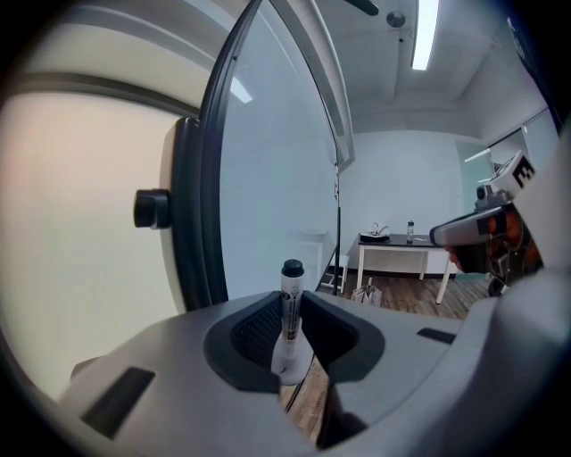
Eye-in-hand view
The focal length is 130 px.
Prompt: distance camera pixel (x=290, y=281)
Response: Approximately 9.4 cm.

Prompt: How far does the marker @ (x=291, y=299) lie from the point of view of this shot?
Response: Its depth is about 9.5 cm.

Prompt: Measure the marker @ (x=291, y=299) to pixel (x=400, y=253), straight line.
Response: Close to 257.8 cm.

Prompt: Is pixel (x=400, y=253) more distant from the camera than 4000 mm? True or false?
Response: False.

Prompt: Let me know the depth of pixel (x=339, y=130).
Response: It's 209.5 cm away.

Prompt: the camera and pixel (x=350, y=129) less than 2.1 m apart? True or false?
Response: True.

